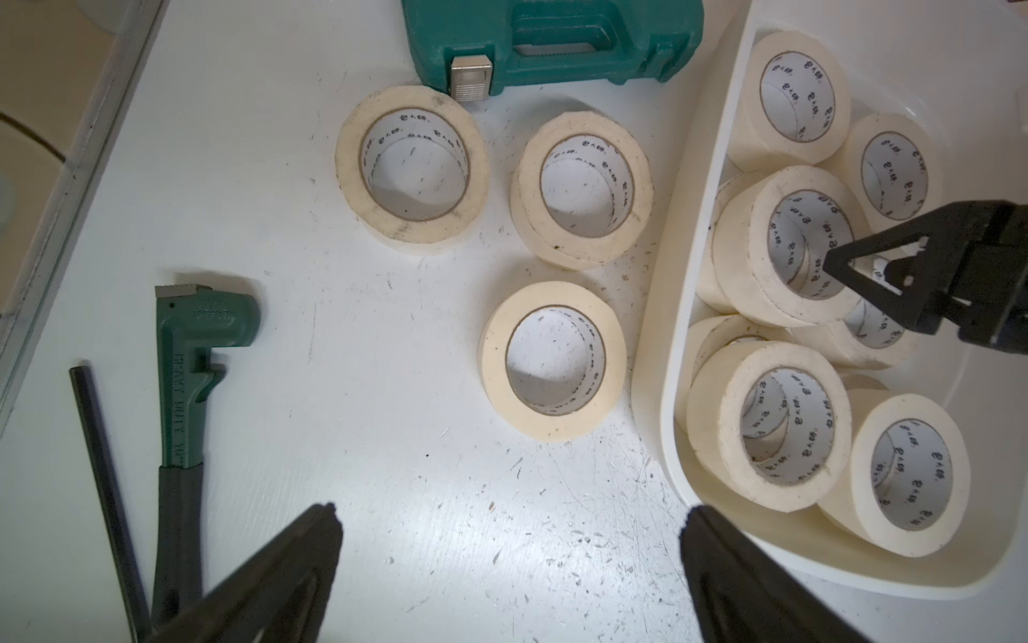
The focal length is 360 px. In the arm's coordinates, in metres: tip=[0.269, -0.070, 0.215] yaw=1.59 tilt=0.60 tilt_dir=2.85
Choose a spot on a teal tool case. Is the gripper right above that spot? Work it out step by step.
Teal tool case: at (547, 41)
Spot straight below the gripper: (461, 412)
Offset right in the image: about 0.070 m
Offset up in the image: about 0.300 m
Image right, in the arm's axes = (cos(yaw), sin(yaw)) = (cos(1.59), sin(1.59)) = (-0.019, 1.000)
Image up, in the arm's axes = (-sin(yaw), cos(yaw)) = (-1.000, -0.019)
Move = offset right * image right + offset up * image up = 0.070 * (-0.019, 1.000) + 0.300 * (-1.000, -0.019) = (-0.301, 0.064) m
Goal = tip + move = (0.269, -0.070) + (-0.301, 0.064) = (-0.032, -0.006) m
Distance to move = sqrt((-0.301)^2 + 0.064^2) = 0.308 m
Lined up (within 0.02 m)? 0.308 >= 0.02, so no
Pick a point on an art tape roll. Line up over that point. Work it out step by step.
Art tape roll: at (554, 327)
Spot straight below the gripper: (461, 412)
Offset right in the image: about 0.080 m
Offset up in the image: about 0.066 m
Image right, in the arm's axes = (cos(yaw), sin(yaw)) = (cos(1.59), sin(1.59)) = (-0.019, 1.000)
Image up, in the arm's axes = (-sin(yaw), cos(yaw)) = (-1.000, -0.019)
Move = offset right * image right + offset up * image up = 0.080 * (-0.019, 1.000) + 0.066 * (-1.000, -0.019) = (-0.068, 0.079) m
Goal = tip + move = (0.269, -0.070) + (-0.068, 0.079) = (0.201, 0.009) m
Distance to move = sqrt((-0.068)^2 + 0.079^2) = 0.104 m
Already lined up (within 0.02 m)? 0.104 >= 0.02, so no
